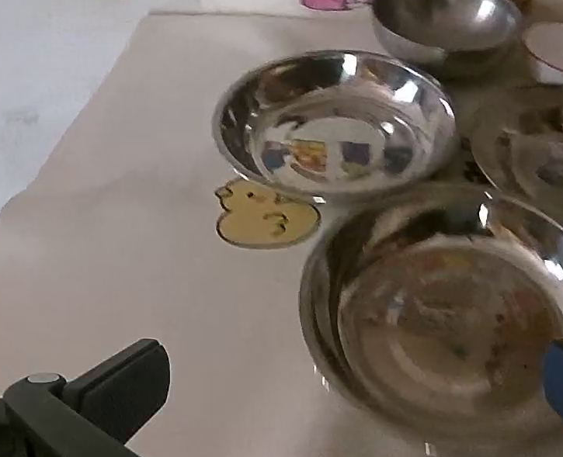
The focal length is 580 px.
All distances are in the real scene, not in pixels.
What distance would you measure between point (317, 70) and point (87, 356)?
0.895ft

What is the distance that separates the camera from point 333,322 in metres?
0.30

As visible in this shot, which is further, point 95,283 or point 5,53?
point 5,53

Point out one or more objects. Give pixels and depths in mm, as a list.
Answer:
- duck sticker (265,218): 371 mm
- table (102,292): 342 mm

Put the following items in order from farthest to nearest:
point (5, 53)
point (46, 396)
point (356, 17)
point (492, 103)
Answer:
point (5, 53)
point (356, 17)
point (492, 103)
point (46, 396)

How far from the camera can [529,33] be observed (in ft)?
1.45

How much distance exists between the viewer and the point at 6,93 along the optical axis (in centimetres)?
69.6

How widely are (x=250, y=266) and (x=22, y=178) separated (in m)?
0.61

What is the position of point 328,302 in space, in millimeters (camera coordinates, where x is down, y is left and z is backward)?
(39, -24, -303)

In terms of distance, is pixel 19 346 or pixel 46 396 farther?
pixel 19 346

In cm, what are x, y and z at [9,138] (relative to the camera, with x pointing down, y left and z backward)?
(-12.2, 39.0, -75.7)

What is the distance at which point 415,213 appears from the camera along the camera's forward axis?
0.33 m

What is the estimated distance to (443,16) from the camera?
0.46 m

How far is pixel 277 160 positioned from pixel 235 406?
0.18 meters

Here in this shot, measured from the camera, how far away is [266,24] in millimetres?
535

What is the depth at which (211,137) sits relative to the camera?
43.1cm

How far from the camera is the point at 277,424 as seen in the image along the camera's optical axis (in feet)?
0.91

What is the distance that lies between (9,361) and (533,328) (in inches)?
11.82
